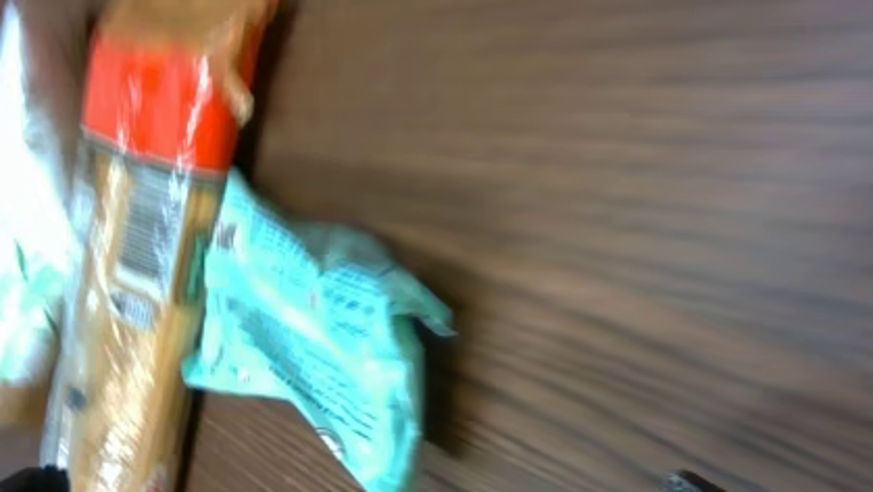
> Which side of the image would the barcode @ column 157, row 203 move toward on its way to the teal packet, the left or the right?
Right.
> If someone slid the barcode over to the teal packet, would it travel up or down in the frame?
Down.
